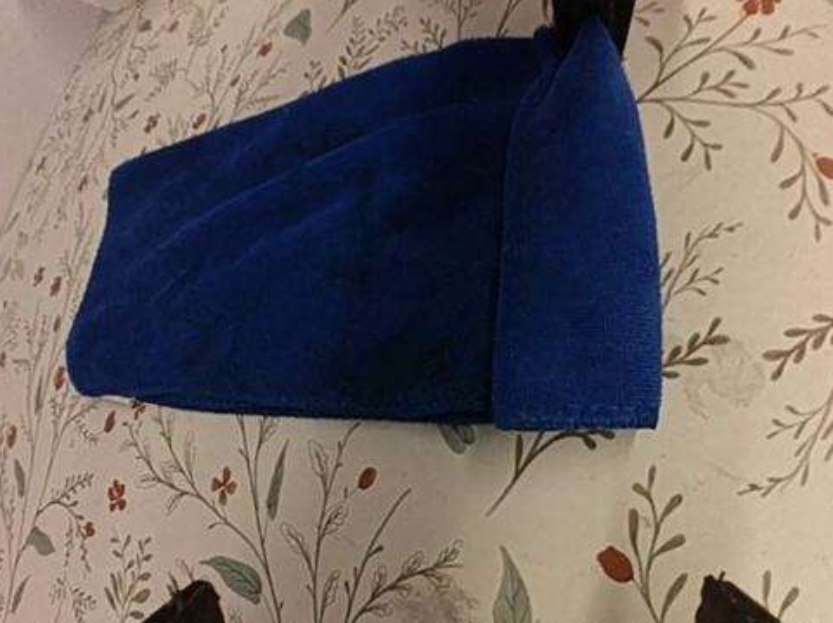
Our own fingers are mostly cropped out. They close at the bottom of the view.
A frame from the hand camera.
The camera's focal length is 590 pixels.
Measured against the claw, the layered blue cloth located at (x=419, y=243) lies left.
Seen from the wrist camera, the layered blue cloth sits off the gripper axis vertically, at 2.5 centimetres up.
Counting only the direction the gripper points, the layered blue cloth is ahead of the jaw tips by 13.2 centimetres.
